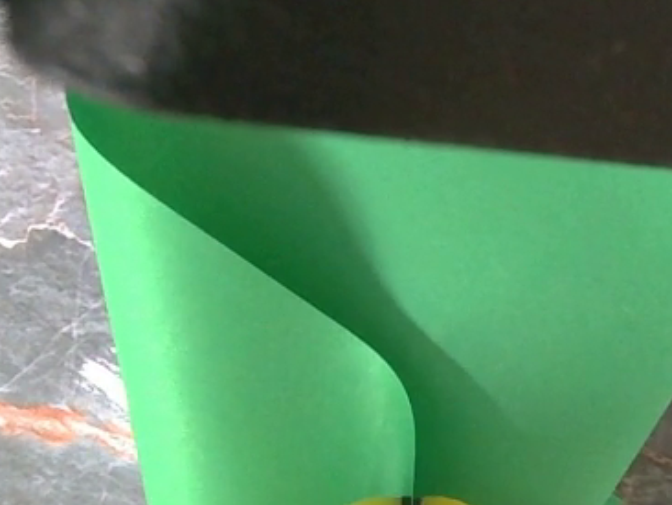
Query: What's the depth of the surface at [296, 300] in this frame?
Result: Around 10.1 cm.
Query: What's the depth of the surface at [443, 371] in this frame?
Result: Around 9.7 cm.
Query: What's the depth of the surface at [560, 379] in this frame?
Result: Around 9.2 cm.
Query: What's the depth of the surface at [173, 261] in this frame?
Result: Around 10.4 cm.
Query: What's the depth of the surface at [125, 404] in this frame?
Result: Around 11.5 cm.
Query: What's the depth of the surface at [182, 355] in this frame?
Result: Around 10.4 cm.
